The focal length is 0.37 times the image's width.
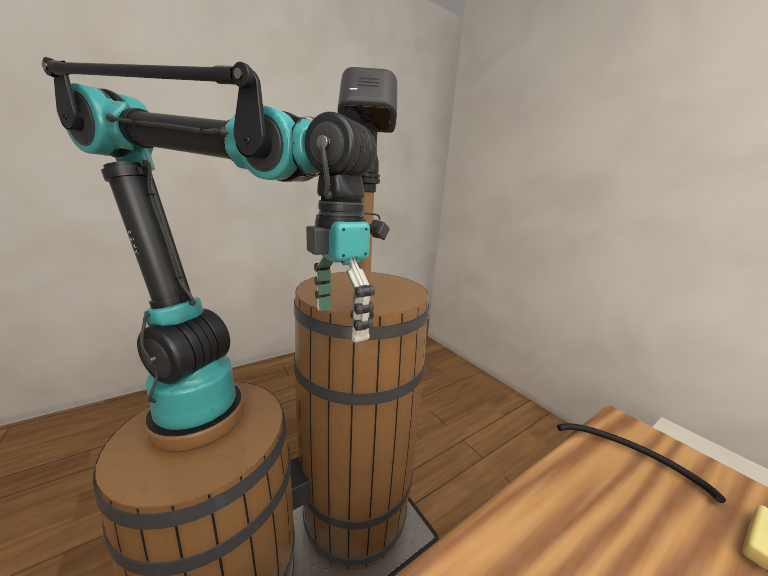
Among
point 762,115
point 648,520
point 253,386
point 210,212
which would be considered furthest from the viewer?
point 210,212

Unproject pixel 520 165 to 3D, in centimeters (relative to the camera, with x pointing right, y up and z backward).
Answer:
(83.9, 75.3, -185.7)

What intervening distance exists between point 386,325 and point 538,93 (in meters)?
1.797

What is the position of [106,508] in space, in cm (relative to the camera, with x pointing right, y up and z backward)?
(-49.3, -39.2, -53.7)

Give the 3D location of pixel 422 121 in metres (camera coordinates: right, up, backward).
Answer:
(0.316, 1.366, -2.479)

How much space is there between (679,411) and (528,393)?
756 millimetres

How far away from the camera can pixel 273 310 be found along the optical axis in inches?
88.18

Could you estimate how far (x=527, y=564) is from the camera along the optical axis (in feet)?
1.612

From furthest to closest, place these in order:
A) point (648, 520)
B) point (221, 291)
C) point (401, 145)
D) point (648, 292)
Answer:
point (401, 145), point (221, 291), point (648, 292), point (648, 520)

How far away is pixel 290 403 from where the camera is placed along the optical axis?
72.98 inches

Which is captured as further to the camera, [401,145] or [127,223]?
[401,145]

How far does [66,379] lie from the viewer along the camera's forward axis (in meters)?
1.686

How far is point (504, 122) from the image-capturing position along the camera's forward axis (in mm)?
1905

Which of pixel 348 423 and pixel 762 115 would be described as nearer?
pixel 348 423

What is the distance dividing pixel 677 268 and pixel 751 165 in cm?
43.0

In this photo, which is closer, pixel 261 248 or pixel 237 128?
pixel 237 128

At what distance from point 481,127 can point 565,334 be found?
1.444m

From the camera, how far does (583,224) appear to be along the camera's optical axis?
5.293 ft

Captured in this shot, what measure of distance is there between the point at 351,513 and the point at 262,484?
1.102ft

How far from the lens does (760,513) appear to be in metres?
0.560

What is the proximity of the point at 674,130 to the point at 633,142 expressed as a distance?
5.52 inches

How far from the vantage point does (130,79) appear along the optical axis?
148.6cm

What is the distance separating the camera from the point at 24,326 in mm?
1531
